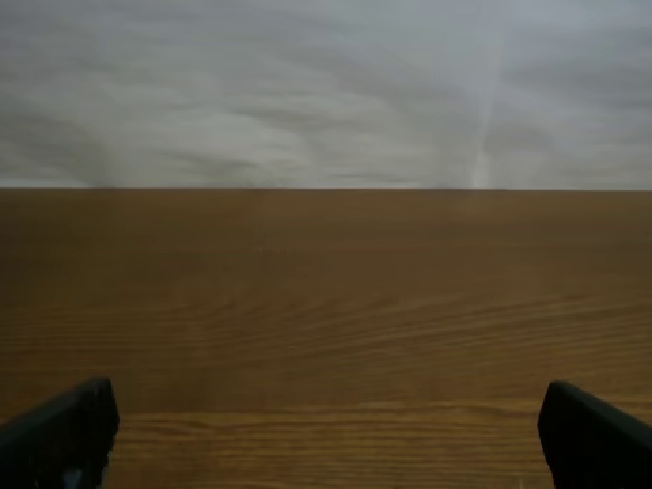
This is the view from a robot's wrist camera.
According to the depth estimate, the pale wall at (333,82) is 57.2 centimetres from the camera.
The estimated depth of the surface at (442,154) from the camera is 62.9 centimetres.
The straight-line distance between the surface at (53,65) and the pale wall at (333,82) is 34.8 centimetres.
